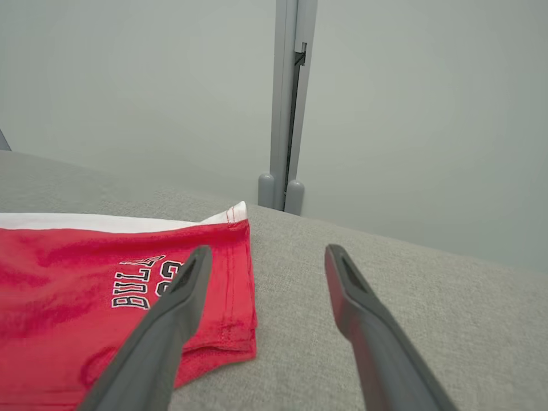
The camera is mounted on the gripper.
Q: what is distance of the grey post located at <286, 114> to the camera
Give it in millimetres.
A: 583
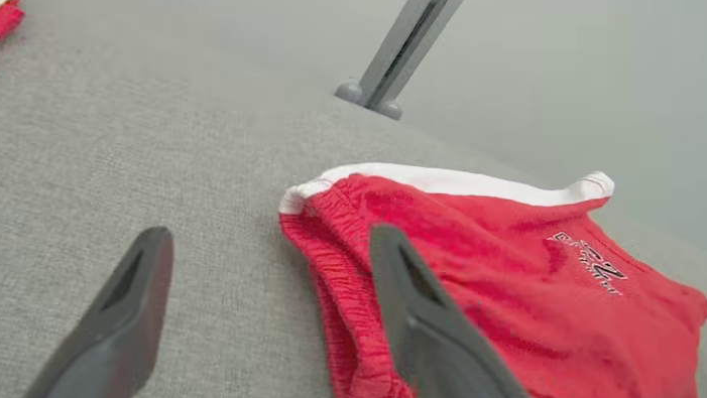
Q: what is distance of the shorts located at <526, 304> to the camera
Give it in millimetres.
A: 225
